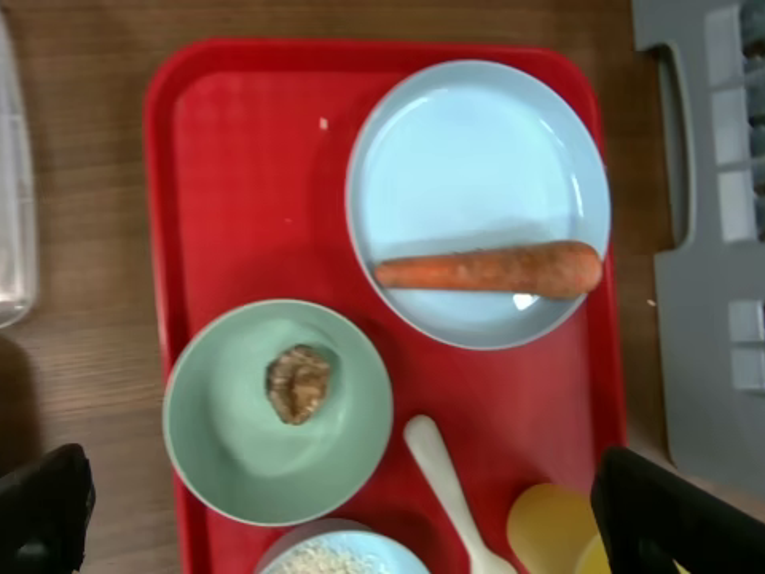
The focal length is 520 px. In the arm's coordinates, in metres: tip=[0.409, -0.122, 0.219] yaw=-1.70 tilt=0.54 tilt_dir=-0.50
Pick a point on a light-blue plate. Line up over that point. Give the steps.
Light-blue plate: pixel (478, 168)
Spot straight below the gripper: (267, 364)
Gap right in the picture ≈ 0.139 m
Gap up in the picture ≈ 0.128 m
Picture right, in the arm's axes = (cos(yaw), sin(yaw)) = (cos(-1.70), sin(-1.70)) = (-0.129, -0.992)
Picture up, in the arm's axes = (-sin(yaw), cos(yaw)) = (0.992, -0.129)
Move = gap right × picture right + gap up × picture up = 0.139 × (-0.129, -0.992) + 0.128 × (0.992, -0.129) = (0.109, -0.154) m
Target = tip + move = (0.409, -0.122) + (0.109, -0.154) = (0.518, -0.276) m
Length of the move = √(0.109² + (-0.154)²) = 0.189 m
Lined up already (within 0.02 m)? 0.189 ≥ 0.02, so no
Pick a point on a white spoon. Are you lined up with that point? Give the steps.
White spoon: pixel (421, 432)
Spot straight below the gripper: (267, 364)
Gap right in the picture ≈ 0.099 m
Gap up in the picture ≈ -0.046 m
Picture right, in the arm's axes = (cos(yaw), sin(yaw)) = (cos(-1.70), sin(-1.70)) = (-0.129, -0.992)
Picture up, in the arm's axes = (-sin(yaw), cos(yaw)) = (0.992, -0.129)
Move = gap right × picture right + gap up × picture up = 0.099 × (-0.129, -0.992) + (-0.046) × (0.992, -0.129) = (-0.058, -0.092) m
Target = tip + move = (0.409, -0.122) + (-0.058, -0.092) = (0.351, -0.214) m
Length of the move = √((-0.058)² + (-0.092)²) = 0.109 m
Lined up (within 0.02 m)? 0.109 ≥ 0.02, so no
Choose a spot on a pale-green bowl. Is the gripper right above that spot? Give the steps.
Pale-green bowl: pixel (273, 471)
Spot straight below the gripper: (267, 364)
Gap right in the picture ≈ 0.005 m
Gap up in the picture ≈ -0.063 m
Picture right, in the arm's axes = (cos(yaw), sin(yaw)) = (cos(-1.70), sin(-1.70)) = (-0.129, -0.992)
Picture up, in the arm's axes = (-sin(yaw), cos(yaw)) = (0.992, -0.129)
Move = gap right × picture right + gap up × picture up = 0.005 × (-0.129, -0.992) + (-0.063) × (0.992, -0.129) = (-0.063, 0.003) m
Target = tip + move = (0.409, -0.122) + (-0.063, 0.003) = (0.346, -0.119) m
Length of the move = √((-0.063)² + 0.003²) = 0.063 m
Lined up (within 0.02 m)? 0.063 ≥ 0.02, so no
